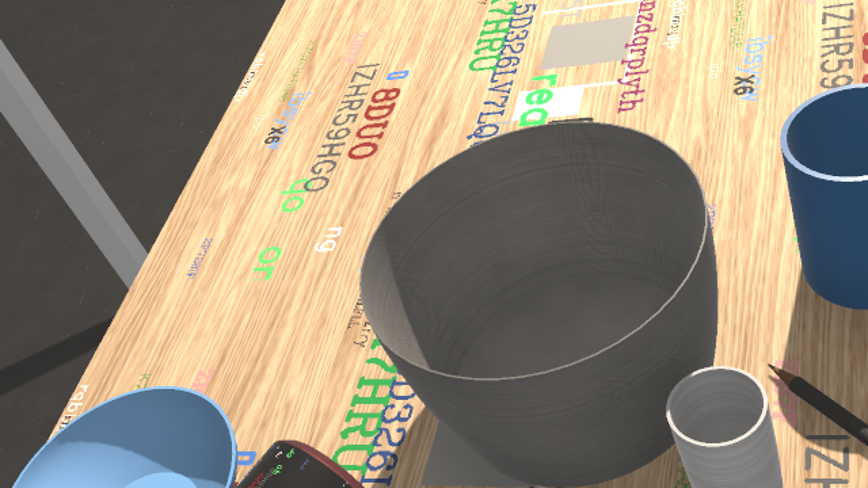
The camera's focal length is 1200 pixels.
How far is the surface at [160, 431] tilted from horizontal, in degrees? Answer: 38
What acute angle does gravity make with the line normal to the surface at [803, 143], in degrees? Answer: 90
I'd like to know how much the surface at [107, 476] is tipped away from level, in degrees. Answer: 32
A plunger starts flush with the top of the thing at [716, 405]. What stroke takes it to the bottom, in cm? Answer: 7
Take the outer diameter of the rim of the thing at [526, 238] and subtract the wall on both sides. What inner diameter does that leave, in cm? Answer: 17
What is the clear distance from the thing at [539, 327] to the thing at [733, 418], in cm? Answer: 1
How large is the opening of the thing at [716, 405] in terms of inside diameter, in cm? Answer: 4
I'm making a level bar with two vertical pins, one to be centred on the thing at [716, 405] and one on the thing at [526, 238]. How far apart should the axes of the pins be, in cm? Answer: 12
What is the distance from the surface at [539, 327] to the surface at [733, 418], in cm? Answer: 15
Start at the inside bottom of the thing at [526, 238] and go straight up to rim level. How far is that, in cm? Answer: 10
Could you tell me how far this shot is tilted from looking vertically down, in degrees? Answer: 50
